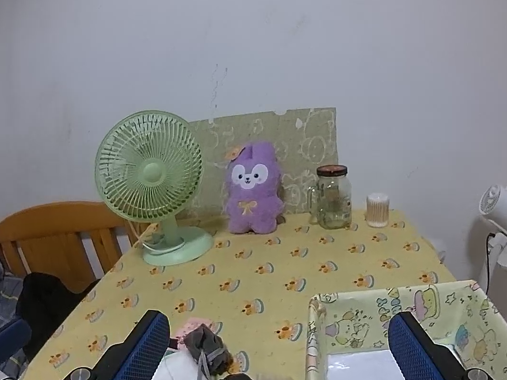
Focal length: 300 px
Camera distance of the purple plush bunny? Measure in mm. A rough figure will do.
The depth is 688 mm.
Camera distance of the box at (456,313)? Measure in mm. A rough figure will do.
The depth is 294 mm.
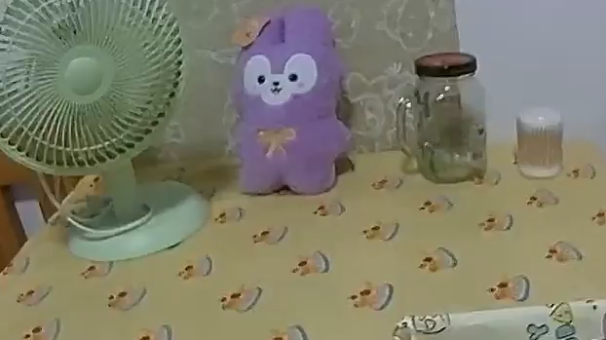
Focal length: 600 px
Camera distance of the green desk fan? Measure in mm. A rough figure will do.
The depth is 502 mm.
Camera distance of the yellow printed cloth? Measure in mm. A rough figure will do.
The depth is 522 mm.
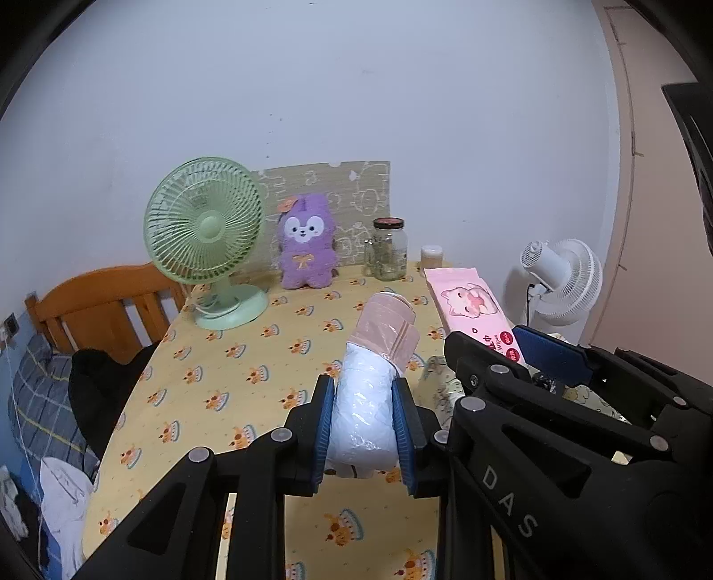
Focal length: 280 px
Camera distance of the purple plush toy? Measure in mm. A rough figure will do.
The depth is 596 mm.
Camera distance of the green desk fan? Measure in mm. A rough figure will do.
The depth is 359 mm.
